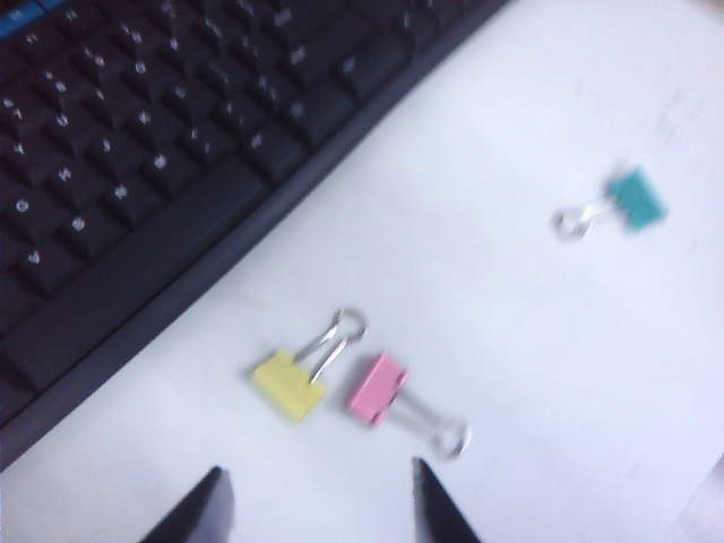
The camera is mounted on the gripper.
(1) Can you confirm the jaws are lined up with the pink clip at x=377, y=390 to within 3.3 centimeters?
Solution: Nope.
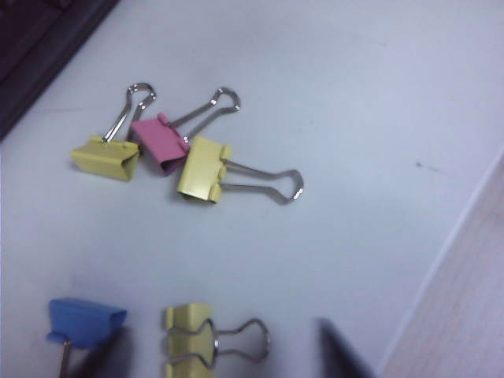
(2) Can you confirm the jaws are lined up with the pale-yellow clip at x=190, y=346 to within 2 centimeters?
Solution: Nope.
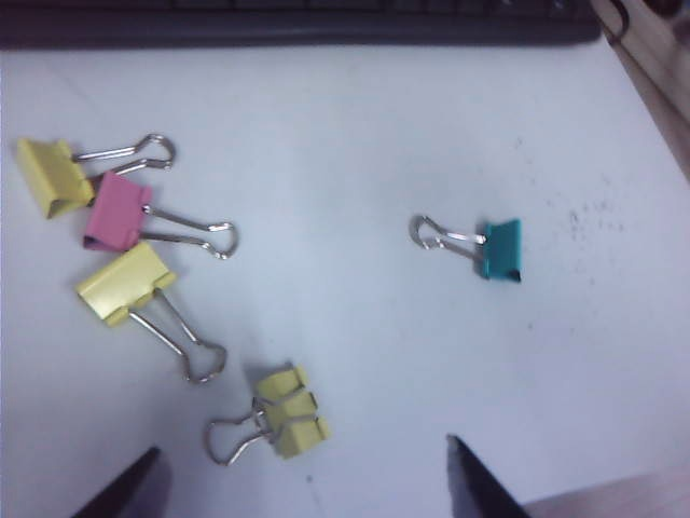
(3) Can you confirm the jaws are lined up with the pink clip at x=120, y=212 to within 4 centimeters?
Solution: Nope.
